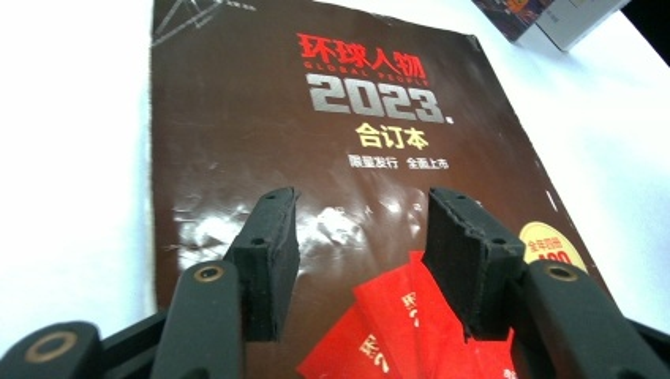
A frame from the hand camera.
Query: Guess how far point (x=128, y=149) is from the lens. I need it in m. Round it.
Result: 0.11m
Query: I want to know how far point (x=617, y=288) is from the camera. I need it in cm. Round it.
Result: 19cm
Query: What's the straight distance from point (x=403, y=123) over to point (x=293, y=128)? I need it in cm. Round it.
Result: 6cm
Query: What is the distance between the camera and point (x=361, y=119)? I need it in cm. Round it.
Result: 17cm
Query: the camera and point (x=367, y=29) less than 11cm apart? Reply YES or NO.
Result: NO
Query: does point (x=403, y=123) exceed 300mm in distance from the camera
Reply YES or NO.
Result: NO
